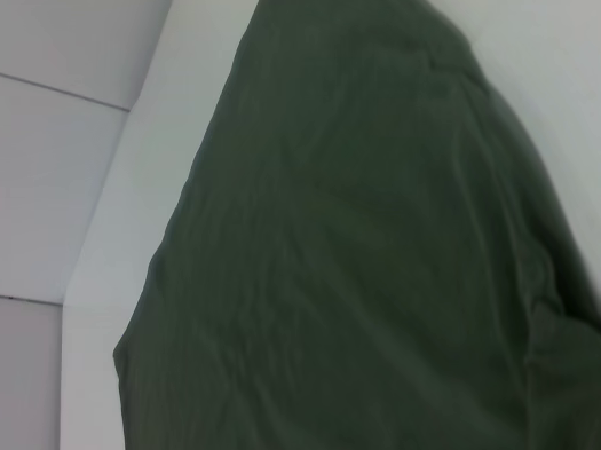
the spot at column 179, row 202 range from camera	26.4in
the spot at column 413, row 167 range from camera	13.0in
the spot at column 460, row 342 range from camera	10.9in
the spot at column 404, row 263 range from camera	12.6in
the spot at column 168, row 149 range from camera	29.7in
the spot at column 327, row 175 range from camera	16.1in
